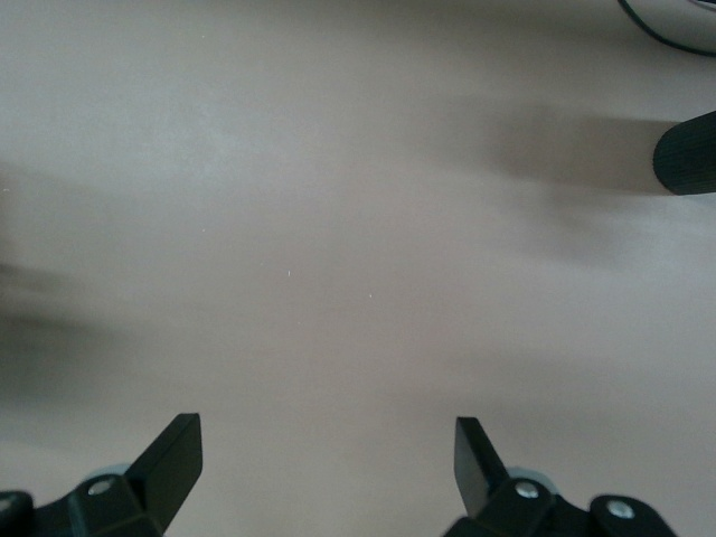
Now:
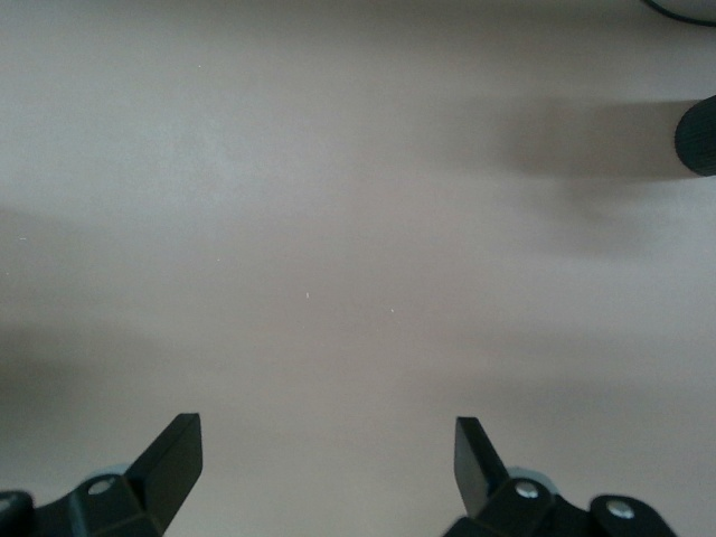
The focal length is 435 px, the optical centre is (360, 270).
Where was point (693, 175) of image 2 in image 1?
[666, 192]
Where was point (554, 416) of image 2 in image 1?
[516, 412]
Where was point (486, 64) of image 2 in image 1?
[483, 65]
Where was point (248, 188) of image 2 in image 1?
[240, 162]
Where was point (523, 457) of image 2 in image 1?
hidden
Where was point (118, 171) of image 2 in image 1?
[110, 132]
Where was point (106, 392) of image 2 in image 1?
[77, 352]
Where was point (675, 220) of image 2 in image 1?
[646, 234]
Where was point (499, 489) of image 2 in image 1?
on the gripper
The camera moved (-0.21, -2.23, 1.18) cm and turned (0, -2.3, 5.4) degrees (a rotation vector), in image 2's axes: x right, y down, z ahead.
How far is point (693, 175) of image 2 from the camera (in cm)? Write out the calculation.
Match in image 1: (666, 192)
Lens distortion: small
Corrected for the turn = (666, 192) rotated by (0, 2.3, -5.4) degrees = (684, 160)
Disparity in y = 160 − 175 = -15 px
Pixels from centre = 160 − 270 = -110 px
Depth = (focal length × move down − pixels from centre × move ahead) / disparity = (435 × (-2.23) − (-110) × 1.18) / (-15) = (-970.05 − (-129.8)) / (-15) = -840.25 / (-15) = 56.0 cm
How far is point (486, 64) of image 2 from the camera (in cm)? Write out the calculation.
Match in image 1: (483, 65)
Lens distortion: small
Corrected for the turn = (483, 65) rotated by (0, 2.3, -5.4) degrees = (482, 51)
Disparity in y = 51 − 64 = -13 px
Pixels from centre = 51 − 270 = -219 px
Depth = (focal length × move down − pixels from centre × move ahead) / disparity = (435 × (-2.23) − (-219) × 1.18) / (-13) = (-970.05 − (-258.42)) / (-13) = -711.63 / (-13) = 54.7 cm
